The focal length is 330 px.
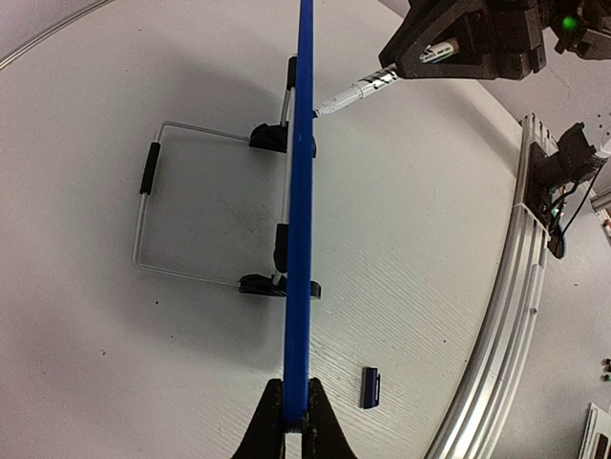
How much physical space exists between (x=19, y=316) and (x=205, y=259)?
0.631ft

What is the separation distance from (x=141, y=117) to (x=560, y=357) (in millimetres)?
700

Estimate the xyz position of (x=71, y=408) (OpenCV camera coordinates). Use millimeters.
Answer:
(-195, 159, 202)

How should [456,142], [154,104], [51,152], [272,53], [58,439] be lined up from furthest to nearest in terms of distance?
1. [456,142]
2. [272,53]
3. [154,104]
4. [51,152]
5. [58,439]

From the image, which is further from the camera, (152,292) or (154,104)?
(154,104)

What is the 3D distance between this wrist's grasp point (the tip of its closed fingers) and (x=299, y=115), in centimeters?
8.6

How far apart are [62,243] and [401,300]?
35.1 centimetres

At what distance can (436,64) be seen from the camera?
17.0 cm

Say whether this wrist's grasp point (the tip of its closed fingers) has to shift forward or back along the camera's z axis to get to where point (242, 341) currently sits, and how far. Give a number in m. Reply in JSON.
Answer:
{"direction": "forward", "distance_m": 0.180}

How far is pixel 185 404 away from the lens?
0.238 m

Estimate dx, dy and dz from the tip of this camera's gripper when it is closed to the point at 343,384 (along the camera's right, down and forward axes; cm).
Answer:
(4.4, 10.3, 19.1)

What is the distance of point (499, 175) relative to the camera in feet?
1.588

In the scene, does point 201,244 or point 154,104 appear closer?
point 201,244

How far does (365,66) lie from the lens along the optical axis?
1.526 ft

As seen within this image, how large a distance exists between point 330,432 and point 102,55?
45.7 centimetres

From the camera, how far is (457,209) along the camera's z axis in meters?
0.415

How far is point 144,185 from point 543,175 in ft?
2.117

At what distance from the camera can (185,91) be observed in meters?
0.347

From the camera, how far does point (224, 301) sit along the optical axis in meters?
0.281

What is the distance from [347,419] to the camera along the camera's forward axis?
272 millimetres

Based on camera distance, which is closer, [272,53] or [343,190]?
[343,190]

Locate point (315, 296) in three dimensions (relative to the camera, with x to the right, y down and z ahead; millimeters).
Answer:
(17, 69, 301)

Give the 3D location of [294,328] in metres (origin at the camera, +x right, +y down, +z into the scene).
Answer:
(-0.001, 0.025, 0.074)

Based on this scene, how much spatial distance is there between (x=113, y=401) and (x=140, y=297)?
97 mm

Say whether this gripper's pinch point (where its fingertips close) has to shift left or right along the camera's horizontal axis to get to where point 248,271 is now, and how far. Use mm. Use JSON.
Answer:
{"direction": "left", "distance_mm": 46}

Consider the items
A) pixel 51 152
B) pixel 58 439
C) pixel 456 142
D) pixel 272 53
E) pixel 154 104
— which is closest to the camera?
pixel 58 439

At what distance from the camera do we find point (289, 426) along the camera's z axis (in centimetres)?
6.8
